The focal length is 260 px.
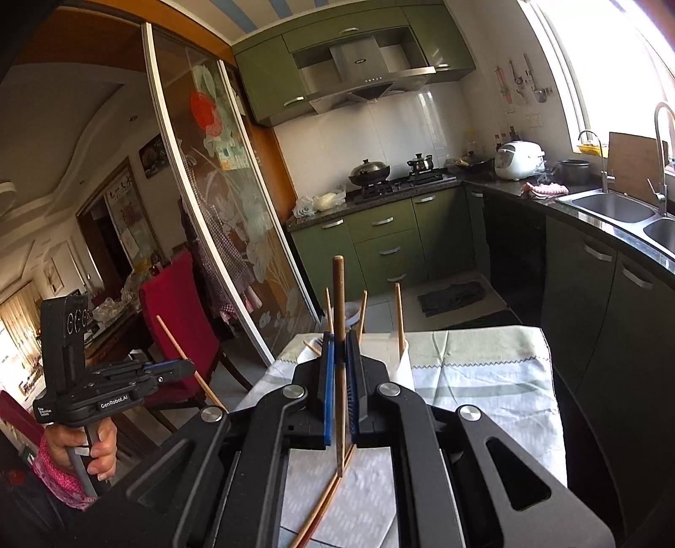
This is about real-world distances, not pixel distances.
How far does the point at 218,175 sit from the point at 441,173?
5.005 feet

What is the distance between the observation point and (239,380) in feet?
4.755

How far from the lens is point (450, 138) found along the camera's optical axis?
1.853 metres

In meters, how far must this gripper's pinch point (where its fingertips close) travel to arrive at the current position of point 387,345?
0.206

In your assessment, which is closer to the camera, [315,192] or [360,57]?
[360,57]

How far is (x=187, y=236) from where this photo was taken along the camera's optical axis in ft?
3.814

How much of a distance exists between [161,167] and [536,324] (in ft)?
11.007

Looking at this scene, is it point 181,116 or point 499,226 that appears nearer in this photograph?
point 181,116

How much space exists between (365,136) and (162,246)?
2.488 metres

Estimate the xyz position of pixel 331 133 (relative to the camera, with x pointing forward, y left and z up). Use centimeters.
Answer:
(194.2, 3.5, 121.7)

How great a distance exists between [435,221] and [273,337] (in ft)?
4.199

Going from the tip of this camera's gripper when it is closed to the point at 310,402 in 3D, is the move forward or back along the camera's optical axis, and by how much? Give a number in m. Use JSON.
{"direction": "back", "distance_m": 0.049}

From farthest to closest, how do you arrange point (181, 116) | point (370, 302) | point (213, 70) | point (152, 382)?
point (370, 302) → point (213, 70) → point (181, 116) → point (152, 382)

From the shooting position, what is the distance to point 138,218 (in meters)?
2.440

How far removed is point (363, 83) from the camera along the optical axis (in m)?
1.377

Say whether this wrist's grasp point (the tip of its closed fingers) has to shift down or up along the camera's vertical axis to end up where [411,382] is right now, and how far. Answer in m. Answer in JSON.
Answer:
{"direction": "down", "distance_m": 0.099}

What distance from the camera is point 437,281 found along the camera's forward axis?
190.2 centimetres

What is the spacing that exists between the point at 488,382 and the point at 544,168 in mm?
1392

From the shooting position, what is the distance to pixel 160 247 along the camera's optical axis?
8.350ft

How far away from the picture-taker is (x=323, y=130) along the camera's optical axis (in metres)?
1.936

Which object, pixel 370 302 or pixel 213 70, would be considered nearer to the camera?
pixel 213 70

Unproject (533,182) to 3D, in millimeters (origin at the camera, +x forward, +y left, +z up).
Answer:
(983, -1024, 496)

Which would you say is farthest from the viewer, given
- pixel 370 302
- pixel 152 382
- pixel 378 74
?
pixel 370 302

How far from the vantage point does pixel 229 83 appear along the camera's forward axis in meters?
1.272

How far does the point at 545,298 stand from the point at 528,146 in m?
0.846

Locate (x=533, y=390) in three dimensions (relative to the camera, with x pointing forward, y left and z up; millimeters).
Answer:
(292, -313, -177)

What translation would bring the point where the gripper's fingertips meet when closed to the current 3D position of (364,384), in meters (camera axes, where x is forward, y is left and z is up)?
(-0.046, -0.009, 0.001)
